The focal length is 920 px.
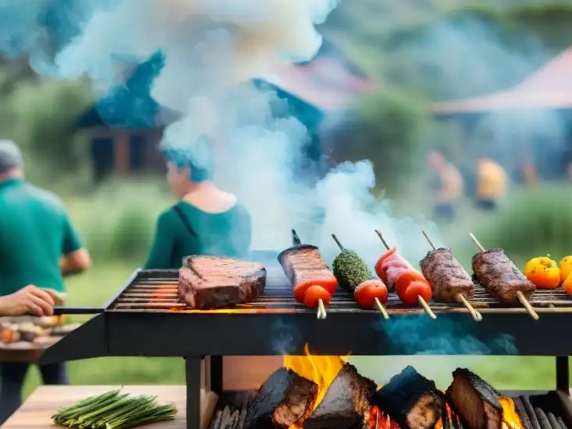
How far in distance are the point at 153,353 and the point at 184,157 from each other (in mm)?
2088

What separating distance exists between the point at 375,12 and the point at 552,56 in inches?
156

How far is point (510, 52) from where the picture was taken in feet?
65.7

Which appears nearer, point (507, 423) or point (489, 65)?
point (507, 423)

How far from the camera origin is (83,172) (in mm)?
18910

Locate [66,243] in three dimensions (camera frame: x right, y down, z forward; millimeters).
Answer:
(-1523, 200, 6370)

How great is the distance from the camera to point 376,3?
66.4ft

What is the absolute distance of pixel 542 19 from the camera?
20525 millimetres

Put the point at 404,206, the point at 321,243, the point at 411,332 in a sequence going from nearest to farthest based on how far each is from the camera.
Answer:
the point at 411,332, the point at 321,243, the point at 404,206

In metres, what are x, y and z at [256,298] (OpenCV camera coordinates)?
(-0.12, 0.35, 3.82)

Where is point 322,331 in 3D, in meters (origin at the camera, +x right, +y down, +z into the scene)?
(0.14, 0.44, 3.48)

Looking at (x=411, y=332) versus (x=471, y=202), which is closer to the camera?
(x=411, y=332)

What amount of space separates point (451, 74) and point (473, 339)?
55.0 ft

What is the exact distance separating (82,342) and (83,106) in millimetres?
15868

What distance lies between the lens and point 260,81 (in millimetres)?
6032

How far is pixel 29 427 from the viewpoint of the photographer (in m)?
3.95

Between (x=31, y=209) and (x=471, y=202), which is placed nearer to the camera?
(x=31, y=209)

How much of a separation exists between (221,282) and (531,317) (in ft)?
3.94

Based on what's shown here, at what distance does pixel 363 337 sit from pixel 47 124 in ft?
54.6

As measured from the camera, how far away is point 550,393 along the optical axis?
4.27 m

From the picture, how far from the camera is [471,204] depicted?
17461mm

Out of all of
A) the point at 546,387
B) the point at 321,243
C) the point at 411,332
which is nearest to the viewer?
the point at 411,332

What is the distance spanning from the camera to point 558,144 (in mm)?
18403
